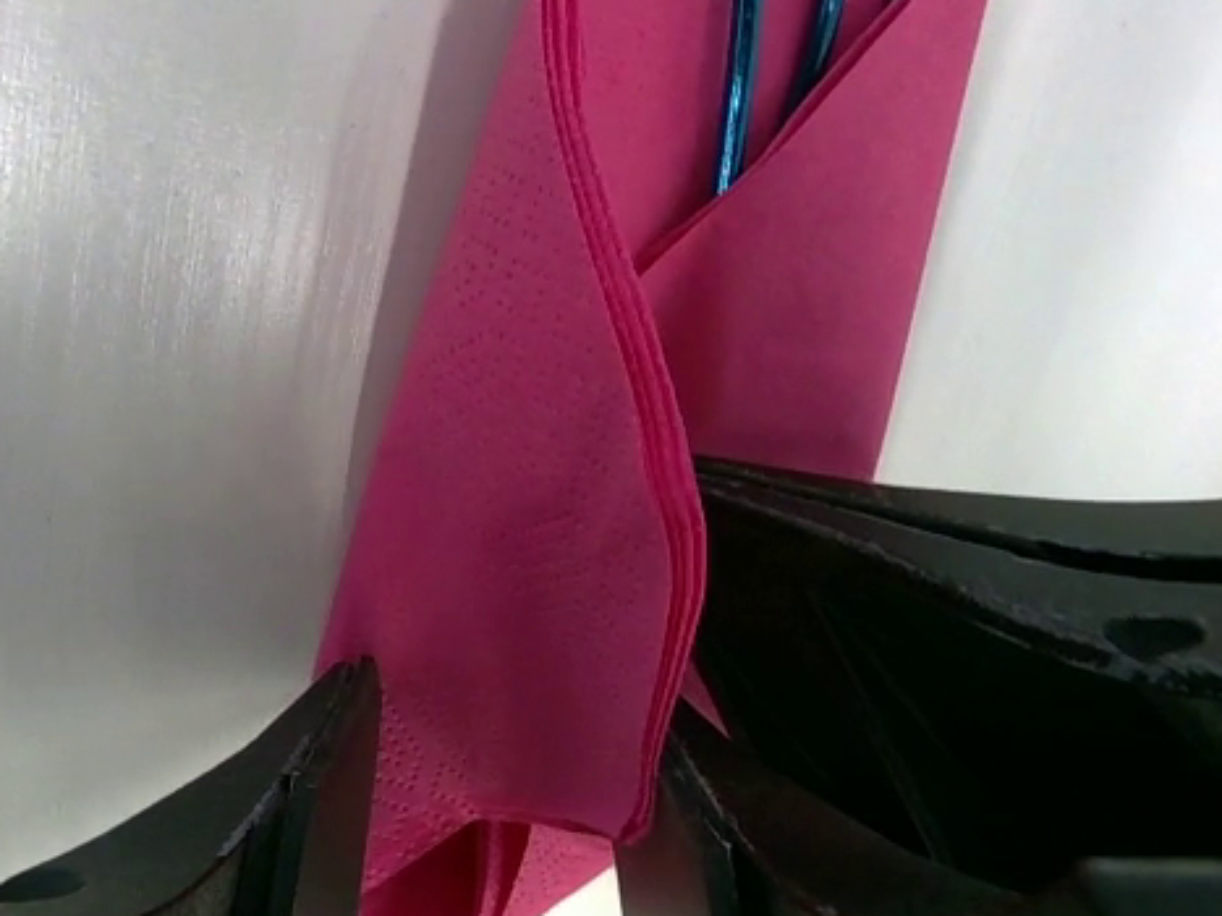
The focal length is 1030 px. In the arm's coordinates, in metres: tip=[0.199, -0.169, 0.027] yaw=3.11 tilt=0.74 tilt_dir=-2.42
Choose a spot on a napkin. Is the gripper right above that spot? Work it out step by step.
Napkin: pixel (626, 325)
Where the gripper would land: (487, 694)
Gap right in the picture ≈ 0.009 m
Gap up in the picture ≈ 0.054 m
Picture right, in the arm's axes = (cos(yaw), sin(yaw)) = (cos(3.11), sin(3.11)) = (-1.000, 0.032)
Picture up, in the arm's axes = (-sin(yaw), cos(yaw)) = (-0.032, -1.000)
Move = gap right × picture right + gap up × picture up = 0.009 × (-1.000, 0.032) + 0.054 × (-0.032, -1.000) = (-0.011, -0.054) m
New position = tip + move = (0.199, -0.169) + (-0.011, -0.054) = (0.188, -0.223) m
Length of the move = √((-0.011)² + (-0.054)²) = 0.055 m
Lined up (within 0.02 m)? 0.055 ≥ 0.02, so no
